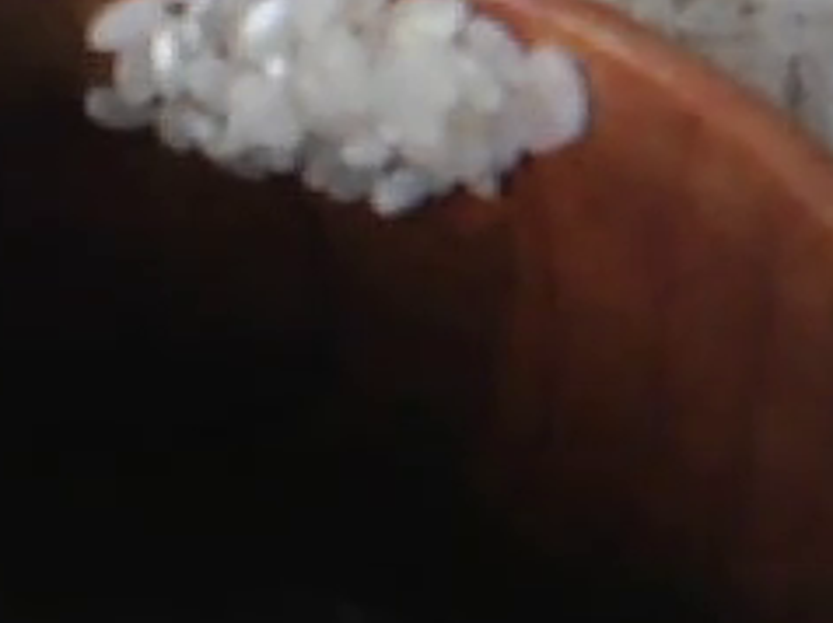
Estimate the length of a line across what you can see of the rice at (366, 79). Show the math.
Real size ≈ 3.0 cm
Edge pixels: (110, 6), (574, 139)
Size in pixels = √((574 - 110)² + (139 - 6)²) = 483 px
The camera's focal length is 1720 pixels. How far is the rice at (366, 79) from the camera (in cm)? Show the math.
Distance from the camera = focal length · real size / size in pixels = 1720 · 3.0 / 483 = 10.7 cm
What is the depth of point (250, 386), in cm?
12.2
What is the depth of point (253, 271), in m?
0.12
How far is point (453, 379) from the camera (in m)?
0.12
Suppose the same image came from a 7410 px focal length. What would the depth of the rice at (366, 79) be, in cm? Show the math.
Distance from the camera = focal length · real size / size in pixels = 7410 · 3.0 / 483 = 46.0 cm
